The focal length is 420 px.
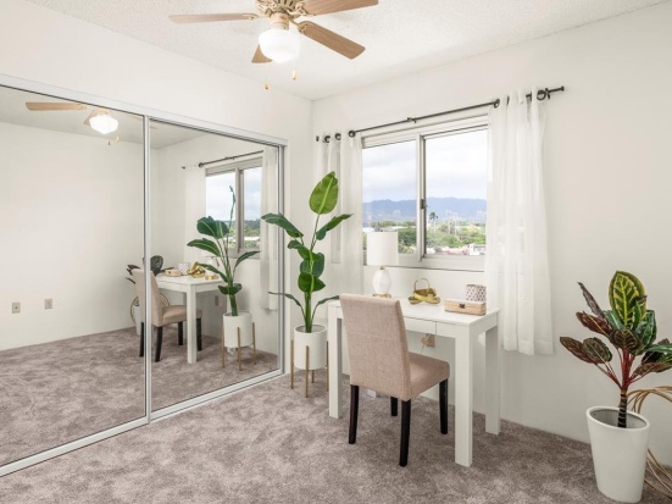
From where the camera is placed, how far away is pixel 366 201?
3676mm

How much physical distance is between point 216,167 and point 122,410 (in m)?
1.82

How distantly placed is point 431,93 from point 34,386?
10.8ft

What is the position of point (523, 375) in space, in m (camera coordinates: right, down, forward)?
(1.25, 0.81, 2.80)

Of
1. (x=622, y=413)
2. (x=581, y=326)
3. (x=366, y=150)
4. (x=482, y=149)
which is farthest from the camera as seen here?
(x=366, y=150)

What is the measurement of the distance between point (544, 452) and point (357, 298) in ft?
4.62

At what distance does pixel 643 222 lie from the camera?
2.33m

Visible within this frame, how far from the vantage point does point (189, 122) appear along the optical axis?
10.2 ft

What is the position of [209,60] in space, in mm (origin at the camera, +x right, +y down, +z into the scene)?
(-943, -1440, 3127)

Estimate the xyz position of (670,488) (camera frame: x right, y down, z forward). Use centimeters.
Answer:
(165, 116, 209)

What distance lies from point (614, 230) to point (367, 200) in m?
1.87

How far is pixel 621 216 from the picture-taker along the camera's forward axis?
94.4 inches

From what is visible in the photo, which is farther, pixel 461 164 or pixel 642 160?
pixel 461 164

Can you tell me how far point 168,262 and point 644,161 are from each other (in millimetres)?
3081

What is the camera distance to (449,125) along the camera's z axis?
315cm

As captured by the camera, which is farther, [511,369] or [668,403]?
[511,369]

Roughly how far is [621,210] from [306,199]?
2.54 m

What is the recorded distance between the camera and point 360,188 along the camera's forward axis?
3.62m

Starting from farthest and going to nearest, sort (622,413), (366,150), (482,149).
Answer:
(366,150) > (482,149) > (622,413)

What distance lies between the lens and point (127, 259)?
9.48ft

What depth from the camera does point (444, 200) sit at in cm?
328

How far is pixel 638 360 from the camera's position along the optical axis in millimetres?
2393

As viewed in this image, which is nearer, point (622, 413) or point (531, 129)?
point (622, 413)
